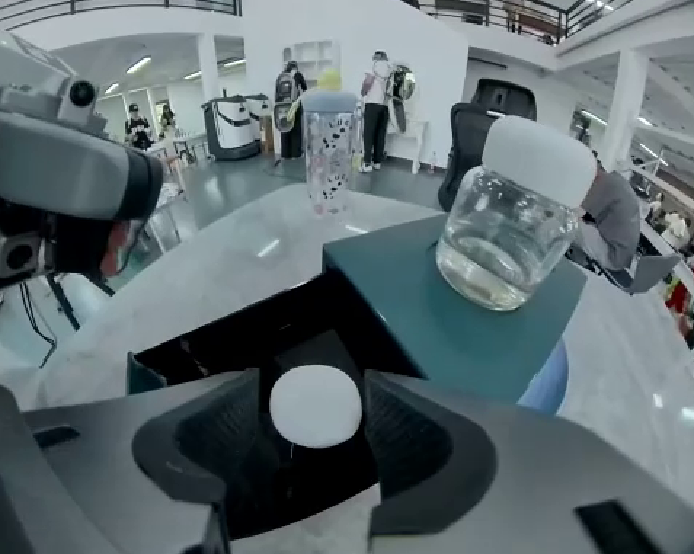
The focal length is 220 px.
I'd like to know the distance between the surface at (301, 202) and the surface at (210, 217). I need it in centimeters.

186.0

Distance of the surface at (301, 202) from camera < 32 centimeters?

no

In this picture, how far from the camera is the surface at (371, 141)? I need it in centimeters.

263.9

